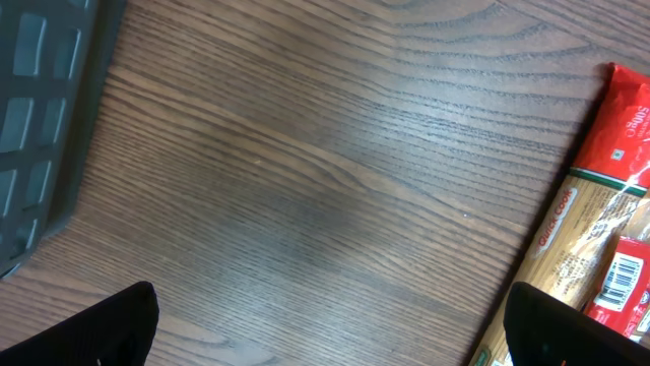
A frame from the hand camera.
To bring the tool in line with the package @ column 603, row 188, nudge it right.
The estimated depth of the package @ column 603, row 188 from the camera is 196 mm.
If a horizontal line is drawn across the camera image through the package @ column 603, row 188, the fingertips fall below it.
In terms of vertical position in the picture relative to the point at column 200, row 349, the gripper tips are further up.
